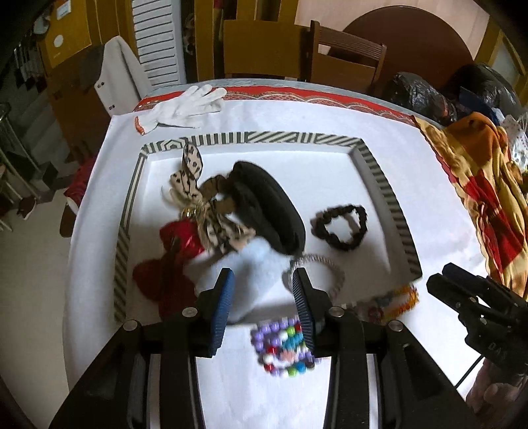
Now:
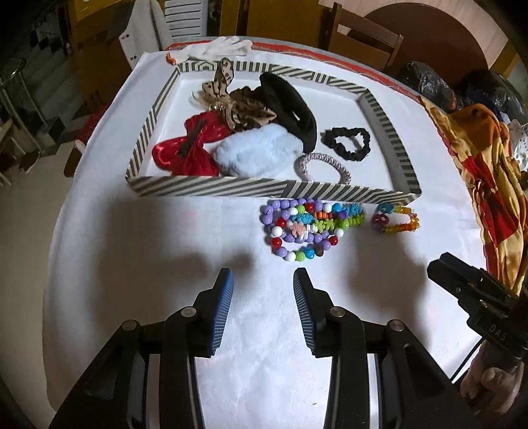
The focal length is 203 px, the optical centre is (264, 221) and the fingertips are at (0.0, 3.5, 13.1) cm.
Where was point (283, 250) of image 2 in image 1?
[276, 370]
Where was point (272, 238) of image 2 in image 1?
[265, 364]
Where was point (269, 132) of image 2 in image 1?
[249, 256]
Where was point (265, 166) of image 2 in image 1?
[249, 299]
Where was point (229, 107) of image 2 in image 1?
[203, 216]
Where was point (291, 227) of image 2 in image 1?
[281, 356]
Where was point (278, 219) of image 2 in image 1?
[269, 347]
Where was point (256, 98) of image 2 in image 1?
[232, 192]
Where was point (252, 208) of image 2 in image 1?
[243, 334]
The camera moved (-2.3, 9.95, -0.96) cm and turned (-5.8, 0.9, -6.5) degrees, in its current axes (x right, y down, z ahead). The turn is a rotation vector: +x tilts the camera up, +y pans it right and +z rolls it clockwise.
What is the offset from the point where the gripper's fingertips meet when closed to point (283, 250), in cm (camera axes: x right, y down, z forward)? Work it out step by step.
In image 1: (276, 370)
Lens distortion: too large to triangulate
Depth by eye ≈ 17.6 cm
Right of the camera = (x - centre x) × depth / focal length = (283 - 264) × 17.6 / 203 = 1.6 cm
Down from the camera = (y - centre y) × depth / focal length = (250 - 221) × 17.6 / 203 = 2.5 cm
From the fingertips = (right, down, depth) - fingertips = (1.6, 2.5, 17.6) - (0.0, 3.5, 13.1) = (1.6, -1.0, 4.5) cm
If I closed now, would that point be between the fingertips? no
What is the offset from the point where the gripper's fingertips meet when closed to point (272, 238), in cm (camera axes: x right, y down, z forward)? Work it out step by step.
In image 1: (265, 364)
Lens distortion: too large to triangulate
Depth by eye ≈ 17.7 cm
Right of the camera = (x - centre x) × depth / focal length = (272 - 264) × 17.7 / 203 = 0.7 cm
Down from the camera = (y - centre y) × depth / focal length = (238 - 221) × 17.7 / 203 = 1.5 cm
From the fingertips = (right, down, depth) - fingertips = (0.7, 1.5, 17.7) - (0.0, 3.5, 13.1) = (0.7, -2.0, 4.6) cm
If I closed now, would that point be between the fingertips? no
